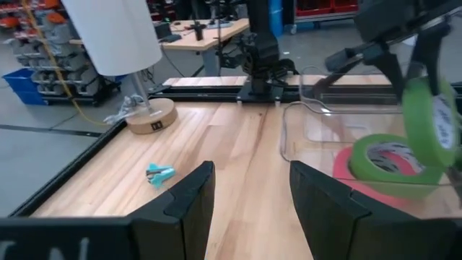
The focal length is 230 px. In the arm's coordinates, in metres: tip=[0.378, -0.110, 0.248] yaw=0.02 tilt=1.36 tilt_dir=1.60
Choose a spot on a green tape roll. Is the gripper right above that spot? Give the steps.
Green tape roll: pixel (429, 110)
Going straight down, the gripper lands: below the picture
Error right in the picture ≈ 0.220 m
Error up in the picture ≈ 0.167 m
Picture right, in the arm's axes = (cos(yaw), sin(yaw)) = (cos(0.02), sin(0.02)) = (1.000, 0.020)
Picture up, in the arm's axes = (-sin(yaw), cos(yaw)) = (-0.020, 1.000)
Move = error right × picture right + error up × picture up = 0.220 × (1.000, 0.020) + 0.167 × (-0.020, 1.000) = (0.217, 0.171) m
Target = tip + move = (0.378, -0.110) + (0.217, 0.171) = (0.595, 0.061) m
Length of the move = √(0.217² + 0.171²) = 0.276 m
Lined up (within 0.02 m)? 0.276 ≥ 0.02, so no
